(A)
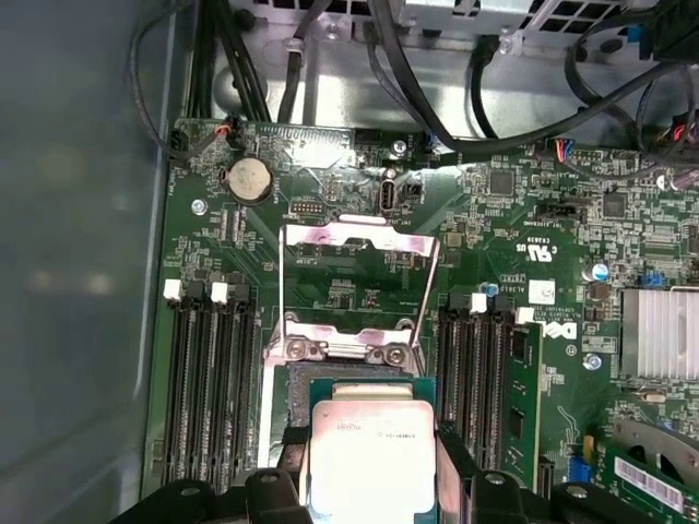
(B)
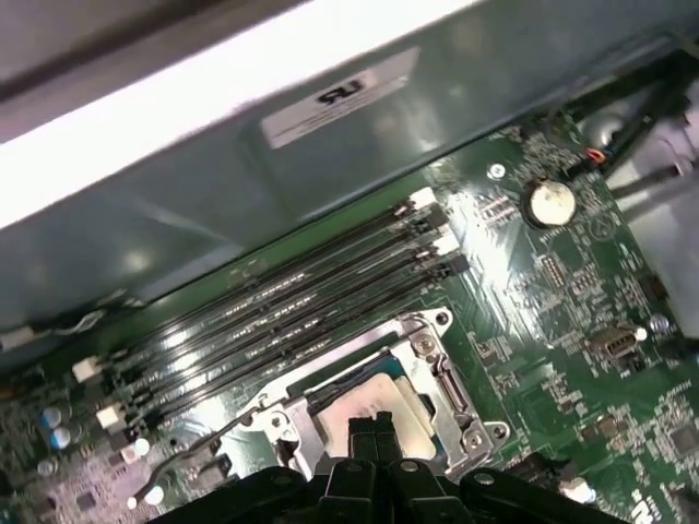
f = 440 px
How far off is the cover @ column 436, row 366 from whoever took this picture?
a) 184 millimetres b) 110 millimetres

a

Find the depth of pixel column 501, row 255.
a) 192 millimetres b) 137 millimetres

a

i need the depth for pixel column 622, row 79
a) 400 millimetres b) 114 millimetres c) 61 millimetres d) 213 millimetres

d

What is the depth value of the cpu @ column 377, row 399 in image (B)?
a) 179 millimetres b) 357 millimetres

a

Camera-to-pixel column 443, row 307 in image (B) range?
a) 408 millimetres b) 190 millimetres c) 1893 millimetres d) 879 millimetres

b

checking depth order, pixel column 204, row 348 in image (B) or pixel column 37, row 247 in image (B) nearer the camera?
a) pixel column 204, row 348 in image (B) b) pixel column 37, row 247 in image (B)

b

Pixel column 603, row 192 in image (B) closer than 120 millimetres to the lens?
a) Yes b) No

b

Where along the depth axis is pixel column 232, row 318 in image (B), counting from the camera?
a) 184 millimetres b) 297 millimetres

a

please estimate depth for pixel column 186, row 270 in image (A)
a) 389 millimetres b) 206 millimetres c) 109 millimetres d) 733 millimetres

b

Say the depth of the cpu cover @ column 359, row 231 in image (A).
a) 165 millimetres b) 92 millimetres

a

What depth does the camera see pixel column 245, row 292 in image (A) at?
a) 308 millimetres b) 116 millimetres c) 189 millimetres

c

